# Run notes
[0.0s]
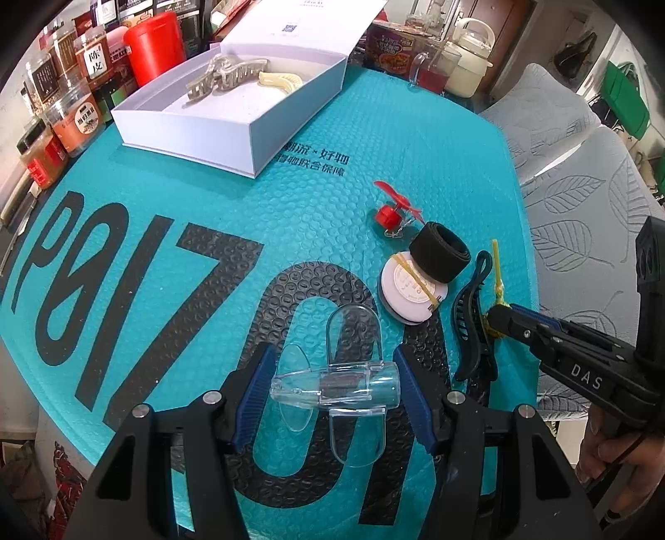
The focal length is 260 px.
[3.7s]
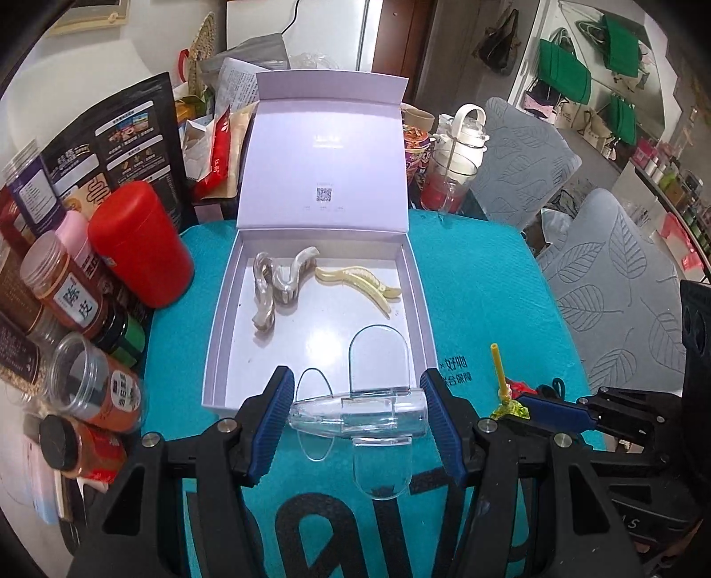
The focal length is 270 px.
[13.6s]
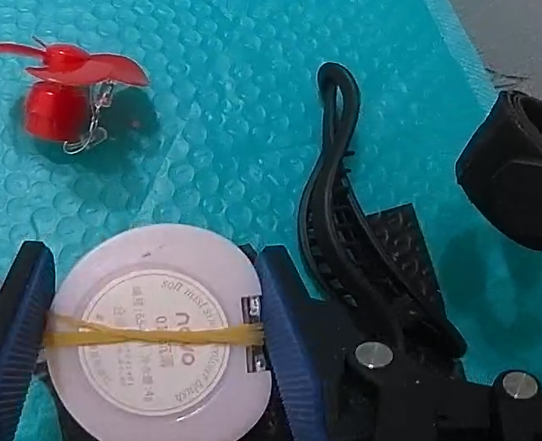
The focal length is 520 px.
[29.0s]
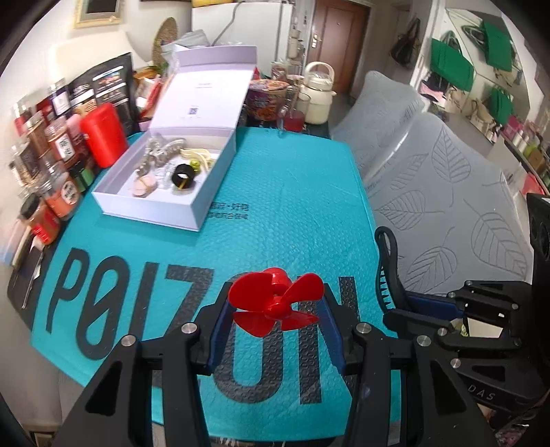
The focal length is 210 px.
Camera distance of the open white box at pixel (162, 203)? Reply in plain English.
The open white box at pixel (162, 203) lies at roughly 27.3 centimeters from the camera.

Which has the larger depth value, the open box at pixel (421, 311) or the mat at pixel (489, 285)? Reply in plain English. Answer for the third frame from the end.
Between the open box at pixel (421, 311) and the mat at pixel (489, 285), the one lying at greater depth is the mat.

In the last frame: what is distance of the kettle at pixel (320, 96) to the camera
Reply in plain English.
Measured from the camera, the kettle at pixel (320, 96) is 49.1 centimeters away.

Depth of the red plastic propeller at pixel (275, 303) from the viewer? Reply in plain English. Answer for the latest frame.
From the look of it, the red plastic propeller at pixel (275, 303) is 9.7 centimeters from the camera.

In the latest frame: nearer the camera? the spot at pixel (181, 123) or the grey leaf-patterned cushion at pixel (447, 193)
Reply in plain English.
Checking the spot at pixel (181, 123) against the grey leaf-patterned cushion at pixel (447, 193), the one with less depth is the grey leaf-patterned cushion at pixel (447, 193).

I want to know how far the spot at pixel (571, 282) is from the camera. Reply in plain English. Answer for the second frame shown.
Seen from the camera, the spot at pixel (571, 282) lies at a depth of 43.1 centimeters.

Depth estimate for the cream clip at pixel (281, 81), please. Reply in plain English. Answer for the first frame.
The scene depth at the cream clip at pixel (281, 81) is 26.8 centimeters.

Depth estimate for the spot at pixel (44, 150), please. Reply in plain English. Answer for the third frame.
The scene depth at the spot at pixel (44, 150) is 15.5 centimeters.

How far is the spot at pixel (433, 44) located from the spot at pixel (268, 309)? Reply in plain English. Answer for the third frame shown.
The distance from the spot at pixel (433, 44) to the spot at pixel (268, 309) is 15.3 centimeters.

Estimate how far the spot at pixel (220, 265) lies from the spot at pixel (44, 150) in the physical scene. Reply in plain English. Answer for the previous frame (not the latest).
Measured point to point, the spot at pixel (44, 150) and the spot at pixel (220, 265) are 8.0 centimeters apart.

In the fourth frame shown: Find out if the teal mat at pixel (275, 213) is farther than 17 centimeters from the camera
Yep.

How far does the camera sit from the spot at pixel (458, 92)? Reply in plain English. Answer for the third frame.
Measured from the camera, the spot at pixel (458, 92) is 20.4 centimeters away.

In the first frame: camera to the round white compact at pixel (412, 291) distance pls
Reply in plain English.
Relative to the camera, the round white compact at pixel (412, 291) sits at a depth of 17.1 centimeters.

